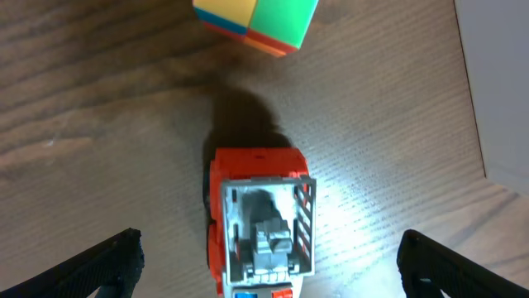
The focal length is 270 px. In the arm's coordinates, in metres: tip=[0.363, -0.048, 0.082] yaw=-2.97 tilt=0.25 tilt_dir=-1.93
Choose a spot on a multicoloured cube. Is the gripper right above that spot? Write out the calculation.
Multicoloured cube: at (257, 20)
Going straight down, the gripper lands at: (260, 228)
Gap right in the image ≈ 0.002 m
Gap up in the image ≈ 0.082 m
Image right, in the arm's axes = (cos(yaw), sin(yaw)) = (cos(-2.97), sin(-2.97)) = (-0.985, -0.171)
Image up, in the arm's axes = (-sin(yaw), cos(yaw)) = (0.171, -0.985)
Move = gap right * image right + gap up * image up = 0.002 * (-0.985, -0.171) + 0.082 * (0.171, -0.985) = (0.012, -0.081) m
Goal = tip + move = (0.363, -0.048) + (0.012, -0.081) = (0.375, -0.129) m
Distance to move = sqrt(0.012^2 + (-0.081)^2) = 0.082 m
Lined up (within 0.02 m)? 0.082 >= 0.02, so no
